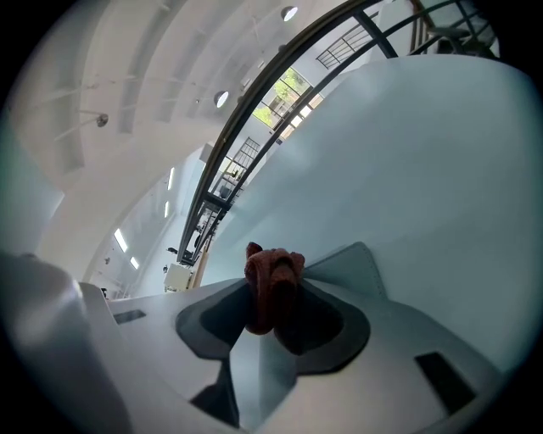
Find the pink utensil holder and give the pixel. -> The camera can't see the pink utensil holder from here.
Of the bunched red cloth and the spot at 184,128, which lies nearer to the camera? -> the bunched red cloth
Which of these two is further from the camera: the spot at 341,264, the spot at 332,216? -> the spot at 332,216
